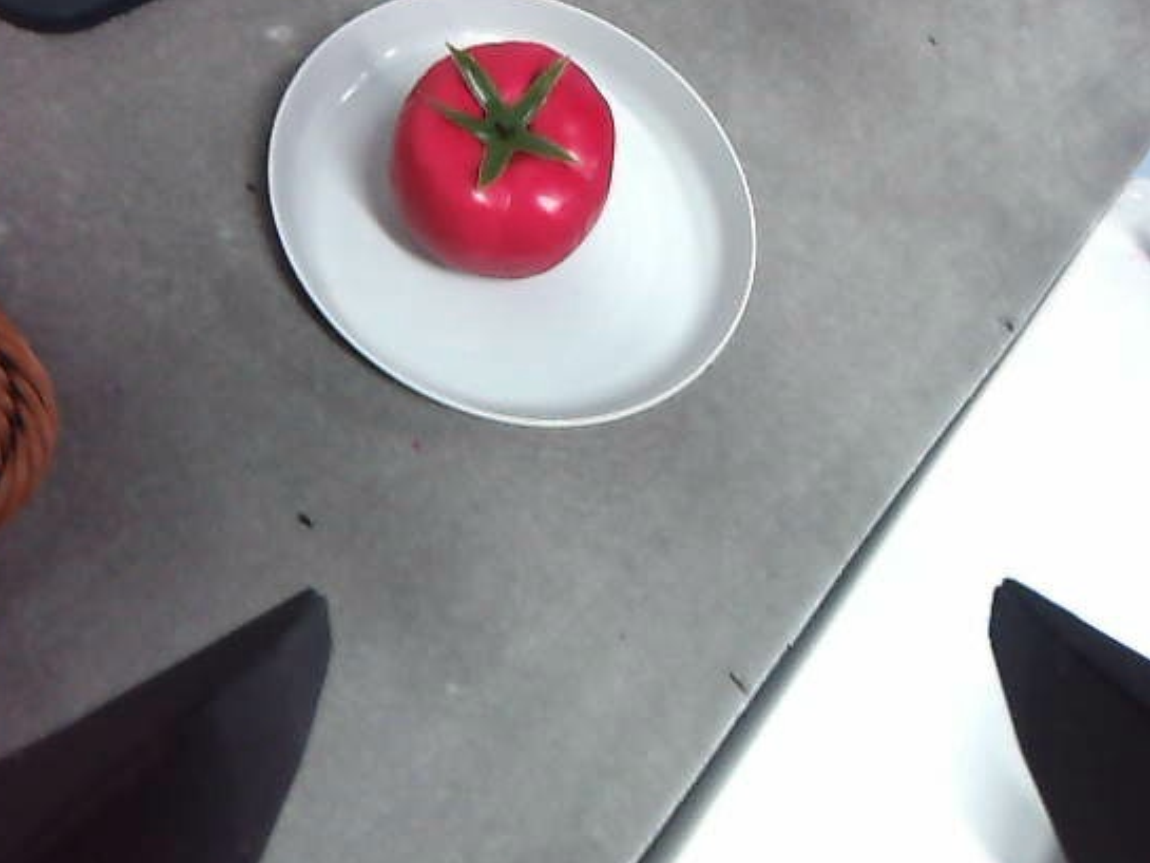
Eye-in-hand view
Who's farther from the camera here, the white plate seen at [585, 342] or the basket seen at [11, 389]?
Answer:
The white plate is the more distant one.
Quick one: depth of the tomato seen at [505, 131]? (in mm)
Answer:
Estimated at 328 mm.
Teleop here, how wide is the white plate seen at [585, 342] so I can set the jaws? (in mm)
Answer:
Something like 189 mm.
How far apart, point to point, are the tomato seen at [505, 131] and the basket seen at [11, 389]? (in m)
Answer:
Looks like 0.165 m.
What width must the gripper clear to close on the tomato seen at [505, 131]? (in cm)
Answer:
Maybe 7.6 cm.
